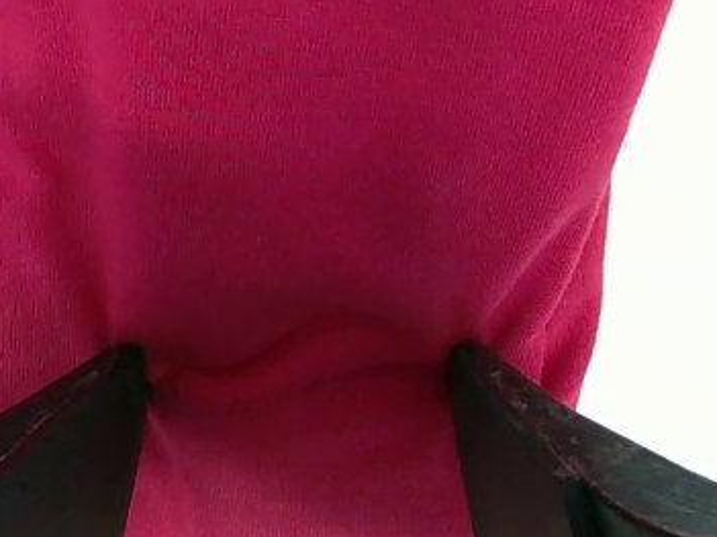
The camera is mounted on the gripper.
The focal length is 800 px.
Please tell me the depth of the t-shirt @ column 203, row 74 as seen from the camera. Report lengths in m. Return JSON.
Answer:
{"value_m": 0.123}
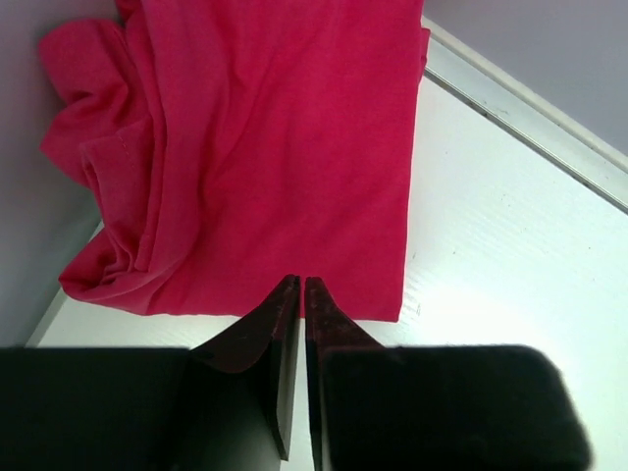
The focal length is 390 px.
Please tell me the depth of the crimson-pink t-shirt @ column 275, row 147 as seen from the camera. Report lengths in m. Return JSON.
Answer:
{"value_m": 0.220}
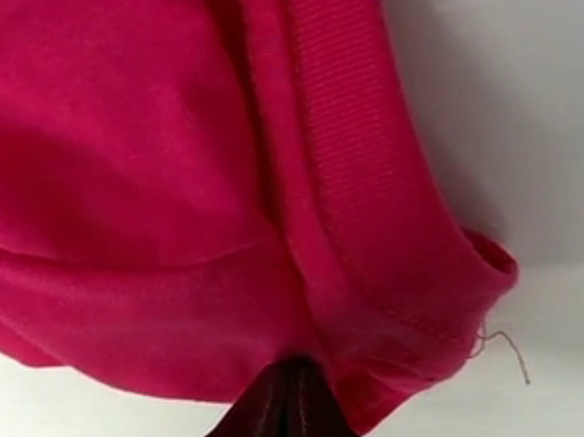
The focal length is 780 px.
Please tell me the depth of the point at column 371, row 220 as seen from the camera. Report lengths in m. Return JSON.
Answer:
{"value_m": 0.127}
